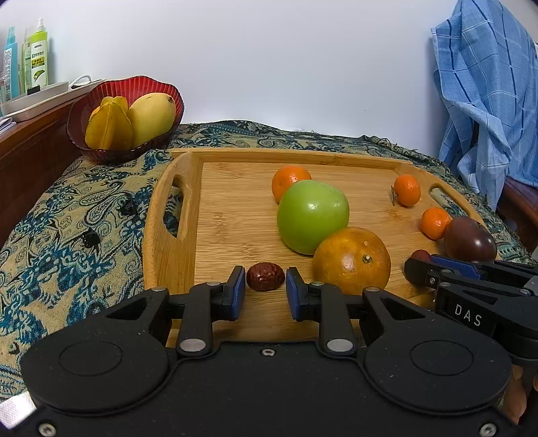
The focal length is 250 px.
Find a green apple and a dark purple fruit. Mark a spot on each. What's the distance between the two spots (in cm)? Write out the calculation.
Green apple: at (312, 210), depth ≈ 18.1 cm
Dark purple fruit: at (264, 276), depth ≈ 16.5 cm
Difference across the image ≈ 5.7 cm
Depth difference = 18.1 − 16.5 = 1.6 cm
Straight-line distance = √(difference across the image² + depth difference²) = √(5.7² + 1.6²) = 5.9 cm
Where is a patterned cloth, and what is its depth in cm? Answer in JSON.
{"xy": [53, 251], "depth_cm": 18.1}
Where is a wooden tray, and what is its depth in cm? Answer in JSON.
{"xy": [228, 210], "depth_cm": 24.7}
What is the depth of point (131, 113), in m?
0.33
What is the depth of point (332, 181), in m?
0.32
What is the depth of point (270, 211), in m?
0.25
